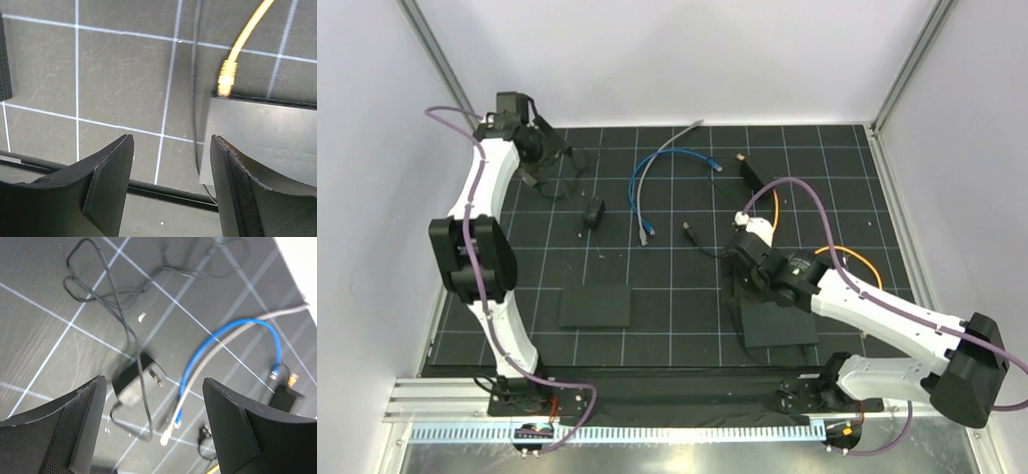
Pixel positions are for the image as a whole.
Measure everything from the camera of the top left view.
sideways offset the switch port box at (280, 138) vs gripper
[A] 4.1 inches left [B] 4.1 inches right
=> B
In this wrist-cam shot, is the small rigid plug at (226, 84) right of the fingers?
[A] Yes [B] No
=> A
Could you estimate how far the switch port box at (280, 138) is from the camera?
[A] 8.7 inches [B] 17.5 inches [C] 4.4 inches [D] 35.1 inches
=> A
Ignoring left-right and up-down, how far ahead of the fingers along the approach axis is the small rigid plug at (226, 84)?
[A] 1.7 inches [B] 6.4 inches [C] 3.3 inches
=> C
